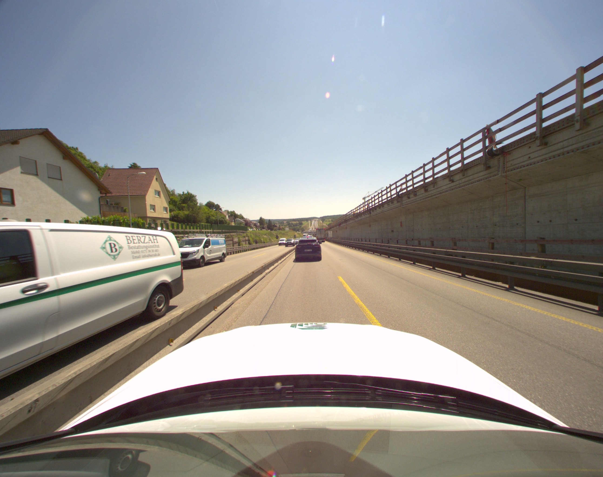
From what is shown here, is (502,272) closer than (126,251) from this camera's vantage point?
No

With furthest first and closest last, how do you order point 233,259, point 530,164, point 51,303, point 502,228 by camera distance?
1. point 233,259
2. point 502,228
3. point 530,164
4. point 51,303

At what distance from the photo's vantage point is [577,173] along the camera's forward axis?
24.5 ft

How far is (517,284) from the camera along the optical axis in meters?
7.12

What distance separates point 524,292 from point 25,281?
9.51 metres

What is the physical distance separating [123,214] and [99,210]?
3714 mm

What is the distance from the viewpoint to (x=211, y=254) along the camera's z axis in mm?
15732

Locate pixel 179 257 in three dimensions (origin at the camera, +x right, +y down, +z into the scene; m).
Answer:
(-2.99, 0.48, 5.33)

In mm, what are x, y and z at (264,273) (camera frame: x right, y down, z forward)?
(-1733, 1503, 9416)

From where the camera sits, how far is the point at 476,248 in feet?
34.3

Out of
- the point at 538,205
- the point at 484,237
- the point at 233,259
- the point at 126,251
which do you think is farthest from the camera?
the point at 233,259

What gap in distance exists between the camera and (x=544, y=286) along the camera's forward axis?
6.30m

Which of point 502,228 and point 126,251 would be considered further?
point 502,228

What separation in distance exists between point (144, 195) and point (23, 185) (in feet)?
58.5

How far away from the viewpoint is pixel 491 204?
36.8 ft

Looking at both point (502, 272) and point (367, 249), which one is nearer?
point (502, 272)

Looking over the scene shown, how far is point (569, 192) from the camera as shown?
25.7ft

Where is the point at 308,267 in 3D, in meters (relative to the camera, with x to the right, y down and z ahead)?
(0.16, 1.56, 11.74)

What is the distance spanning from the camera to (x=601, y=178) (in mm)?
6954

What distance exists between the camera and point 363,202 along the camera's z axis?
106 feet

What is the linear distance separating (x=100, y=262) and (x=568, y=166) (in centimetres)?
1274

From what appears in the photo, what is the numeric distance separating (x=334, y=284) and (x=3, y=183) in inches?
1061

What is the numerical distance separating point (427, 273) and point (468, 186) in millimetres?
5603
